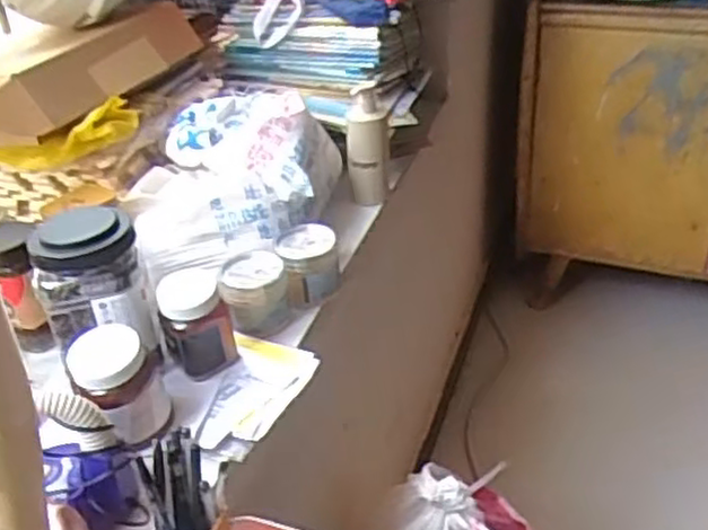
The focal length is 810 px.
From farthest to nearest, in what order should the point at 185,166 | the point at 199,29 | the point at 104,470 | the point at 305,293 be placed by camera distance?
the point at 199,29, the point at 185,166, the point at 305,293, the point at 104,470

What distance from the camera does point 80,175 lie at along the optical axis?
1085 millimetres

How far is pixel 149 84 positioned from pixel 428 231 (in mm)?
887

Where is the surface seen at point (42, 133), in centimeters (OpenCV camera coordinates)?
(-39.9, -16.9, 101.3)

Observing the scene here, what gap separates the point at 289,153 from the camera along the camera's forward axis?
110.4cm

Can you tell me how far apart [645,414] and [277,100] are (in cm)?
148.0

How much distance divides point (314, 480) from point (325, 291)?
1253mm

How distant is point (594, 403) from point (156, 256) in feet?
5.045

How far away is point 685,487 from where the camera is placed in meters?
2.104

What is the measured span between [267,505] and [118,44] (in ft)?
4.658

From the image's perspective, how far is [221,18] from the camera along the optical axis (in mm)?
1363

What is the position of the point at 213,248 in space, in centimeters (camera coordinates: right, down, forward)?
(-18.0, -2.1, 102.9)

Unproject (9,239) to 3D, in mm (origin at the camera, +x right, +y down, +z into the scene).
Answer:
(-388, -29, 889)

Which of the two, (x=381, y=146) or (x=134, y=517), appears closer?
(x=134, y=517)

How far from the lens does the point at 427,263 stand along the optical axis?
1963mm

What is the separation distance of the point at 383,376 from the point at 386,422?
154mm

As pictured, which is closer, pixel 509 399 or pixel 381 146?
pixel 381 146

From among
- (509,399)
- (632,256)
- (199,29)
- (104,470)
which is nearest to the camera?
(104,470)

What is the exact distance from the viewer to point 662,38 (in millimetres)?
1777

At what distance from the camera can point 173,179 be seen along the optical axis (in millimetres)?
1121

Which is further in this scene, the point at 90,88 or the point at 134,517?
the point at 90,88

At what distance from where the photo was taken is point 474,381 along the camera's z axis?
222.4 centimetres

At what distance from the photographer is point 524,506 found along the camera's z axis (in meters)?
2.131
